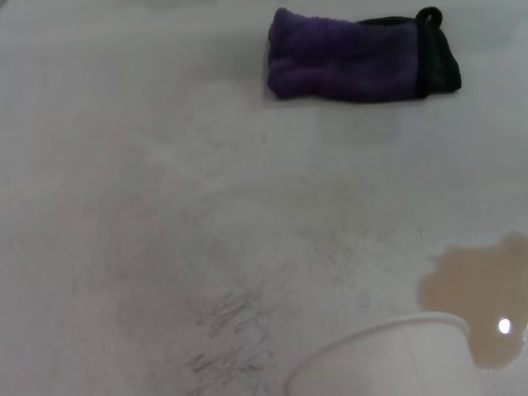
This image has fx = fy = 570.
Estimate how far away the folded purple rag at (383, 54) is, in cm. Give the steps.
Real size: about 12.9 cm
Opposite edges: (267, 56), (451, 54)
Size in the image = sqrt((451 - 267)^2 + (56 - 54)^2) = 184 px
Distance from the camera = focal length * real size / size in the image = 570 * 12.9 / 184 = 40.0 cm
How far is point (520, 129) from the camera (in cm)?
36.4
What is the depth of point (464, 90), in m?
0.395
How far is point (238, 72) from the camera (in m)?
0.436
